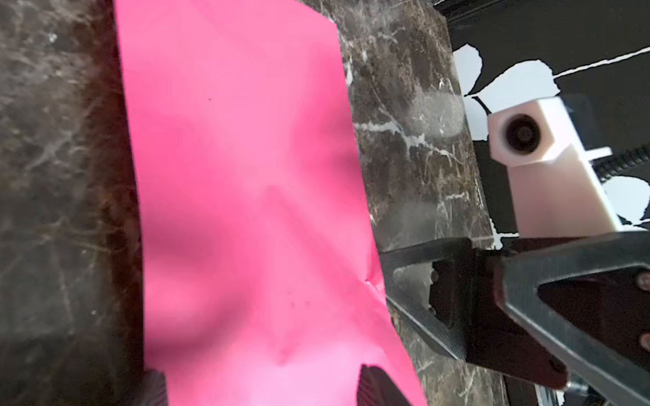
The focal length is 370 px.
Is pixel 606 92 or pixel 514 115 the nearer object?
pixel 514 115

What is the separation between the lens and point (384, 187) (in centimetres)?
25.8

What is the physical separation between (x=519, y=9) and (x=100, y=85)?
643 millimetres

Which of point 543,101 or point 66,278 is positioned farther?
point 543,101

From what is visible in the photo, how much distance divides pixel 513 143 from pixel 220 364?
0.181 meters

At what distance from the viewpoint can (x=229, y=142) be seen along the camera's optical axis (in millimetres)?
127

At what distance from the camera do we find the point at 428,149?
1.197 ft

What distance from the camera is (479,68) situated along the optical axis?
624mm

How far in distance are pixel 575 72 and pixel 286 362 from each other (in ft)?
1.980

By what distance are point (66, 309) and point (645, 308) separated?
19.1 centimetres

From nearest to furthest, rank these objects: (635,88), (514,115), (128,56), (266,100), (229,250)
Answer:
(128,56), (229,250), (266,100), (514,115), (635,88)

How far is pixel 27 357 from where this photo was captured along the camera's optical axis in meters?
0.072

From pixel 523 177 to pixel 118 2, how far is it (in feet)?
0.675

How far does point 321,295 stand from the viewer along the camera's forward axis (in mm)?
161

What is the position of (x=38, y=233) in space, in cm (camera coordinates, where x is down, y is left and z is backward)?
(0.7, 6.5, -7.5)

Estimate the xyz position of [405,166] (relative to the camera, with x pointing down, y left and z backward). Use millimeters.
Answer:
(-27, -57, -300)

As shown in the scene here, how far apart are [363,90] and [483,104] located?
44.2 centimetres

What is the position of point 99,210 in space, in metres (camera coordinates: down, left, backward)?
(0.002, 0.058, -0.088)

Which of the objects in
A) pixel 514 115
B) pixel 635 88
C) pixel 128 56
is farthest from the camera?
pixel 635 88

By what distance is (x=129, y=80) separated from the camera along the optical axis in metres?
0.096

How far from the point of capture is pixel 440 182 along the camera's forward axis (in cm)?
38.0

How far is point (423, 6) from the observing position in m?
0.440

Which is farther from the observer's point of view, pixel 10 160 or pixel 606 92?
pixel 606 92
